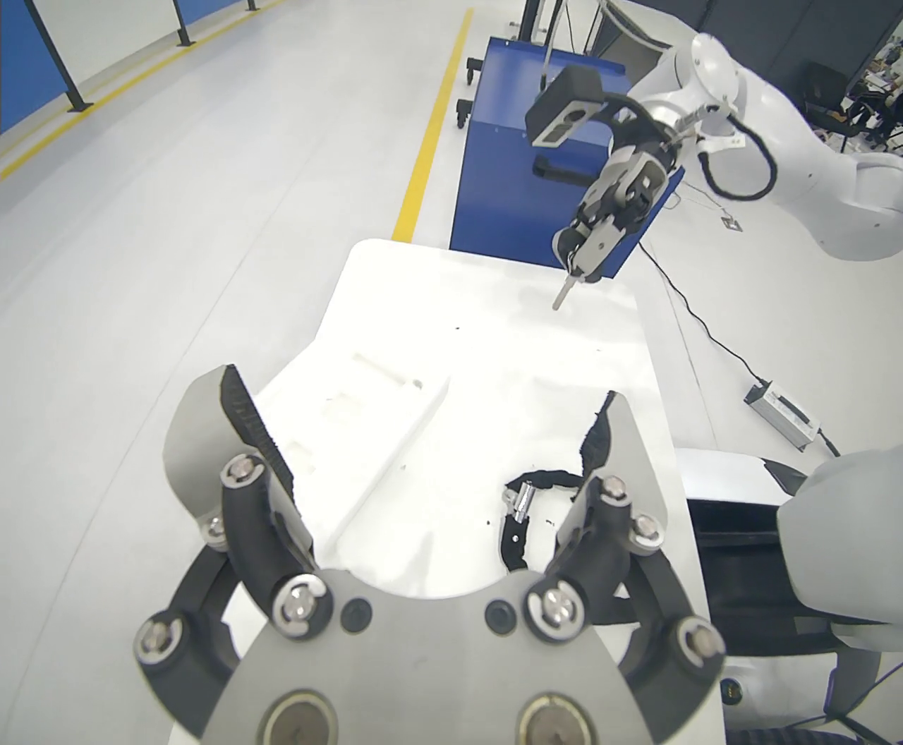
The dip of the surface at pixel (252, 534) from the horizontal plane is 14°.
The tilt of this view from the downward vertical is 34°.
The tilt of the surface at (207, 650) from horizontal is 79°.
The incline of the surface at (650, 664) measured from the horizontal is 86°.
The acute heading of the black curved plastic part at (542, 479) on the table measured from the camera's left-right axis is 7°.
